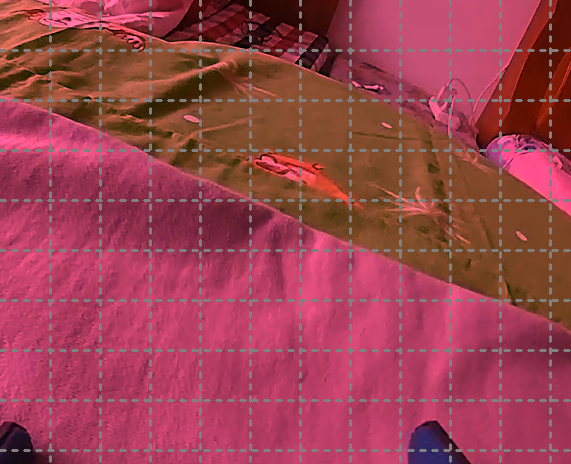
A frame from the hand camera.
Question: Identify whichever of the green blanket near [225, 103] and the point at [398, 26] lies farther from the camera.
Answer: The point at [398, 26].

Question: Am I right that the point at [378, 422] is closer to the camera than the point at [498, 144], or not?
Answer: Yes.

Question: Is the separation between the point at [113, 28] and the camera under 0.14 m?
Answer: No.

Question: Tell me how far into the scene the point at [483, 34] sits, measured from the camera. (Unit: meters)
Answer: Approximately 1.352 m.

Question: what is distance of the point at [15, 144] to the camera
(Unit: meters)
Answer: Approximately 0.150 m.

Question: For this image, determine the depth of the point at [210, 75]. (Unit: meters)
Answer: Approximately 0.334 m.

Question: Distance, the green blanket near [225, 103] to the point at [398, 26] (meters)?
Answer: Approximately 1.320 m.

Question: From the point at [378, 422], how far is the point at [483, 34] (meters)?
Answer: Approximately 1.570 m.

